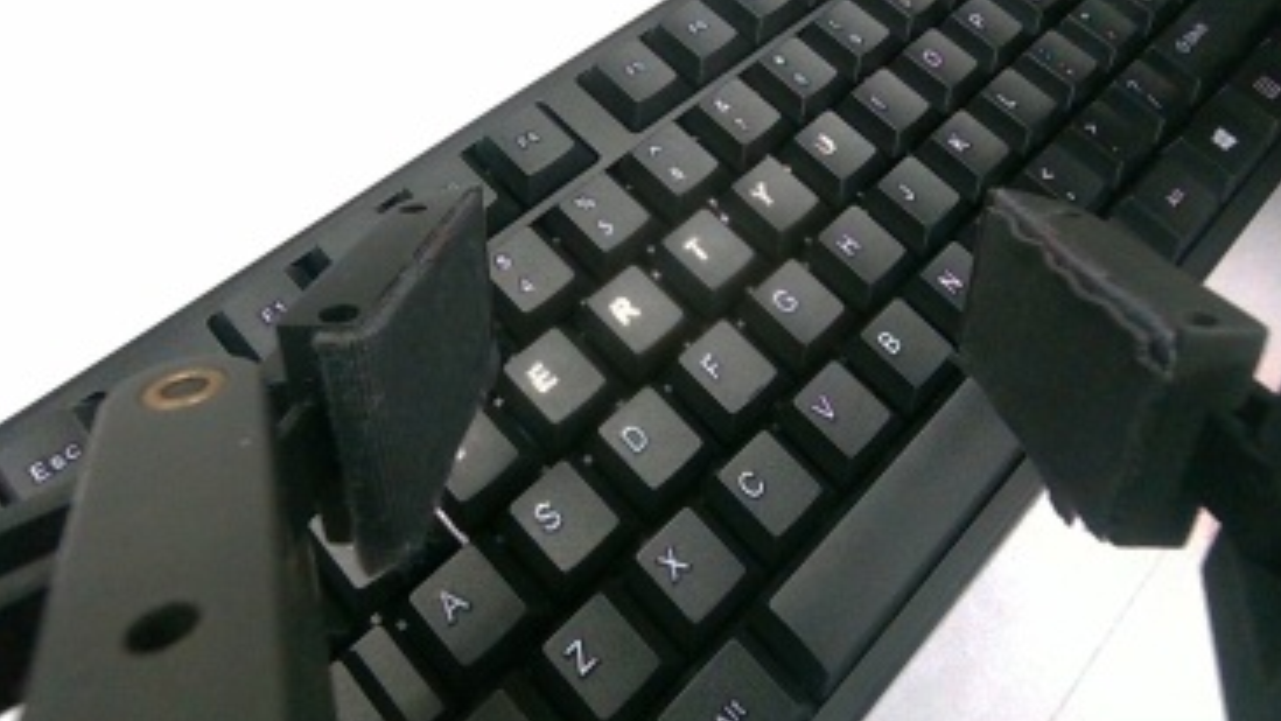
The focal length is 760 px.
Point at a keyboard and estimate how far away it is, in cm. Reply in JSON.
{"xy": [1093, 78], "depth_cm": 17.5}
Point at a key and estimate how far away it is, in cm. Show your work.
Position in the image: (824, 617)
Endpoints: (855, 506), (926, 569)
Size in the image = sqrt((926 - 855)**2 + (569 - 506)**2) = 95 px
Physical size ~ 1.5 cm
Distance = focal length * physical size / size in the image = 760 * 1.5 / 95 = 12.0 cm
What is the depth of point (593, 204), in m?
0.145
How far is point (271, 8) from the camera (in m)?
0.187
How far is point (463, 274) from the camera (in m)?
0.098
